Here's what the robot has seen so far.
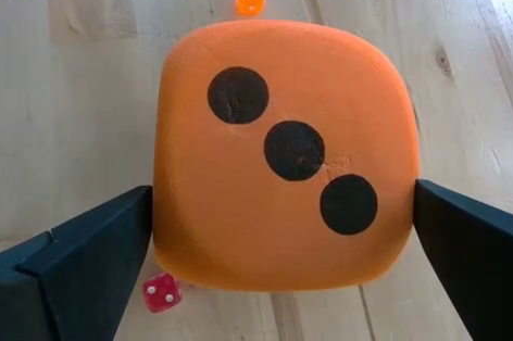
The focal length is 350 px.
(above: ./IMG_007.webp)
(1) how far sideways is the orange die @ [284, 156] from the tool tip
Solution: left 0.1 in
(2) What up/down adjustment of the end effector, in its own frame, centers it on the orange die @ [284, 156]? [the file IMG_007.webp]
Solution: up 0.7 in
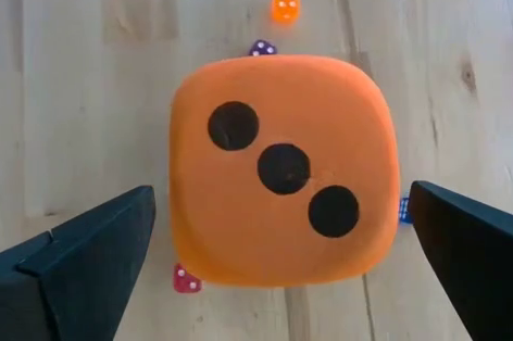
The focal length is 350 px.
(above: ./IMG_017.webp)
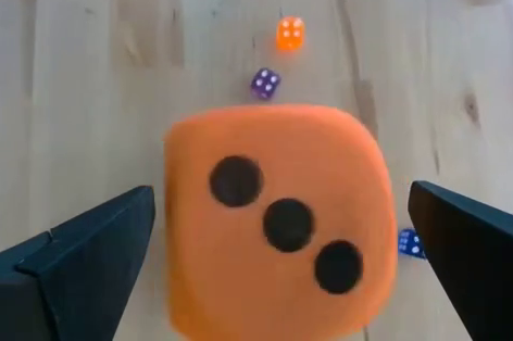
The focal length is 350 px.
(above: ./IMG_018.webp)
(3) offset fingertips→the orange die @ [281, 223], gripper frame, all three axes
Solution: left 0.1 in; down 0.2 in; back 0.1 in
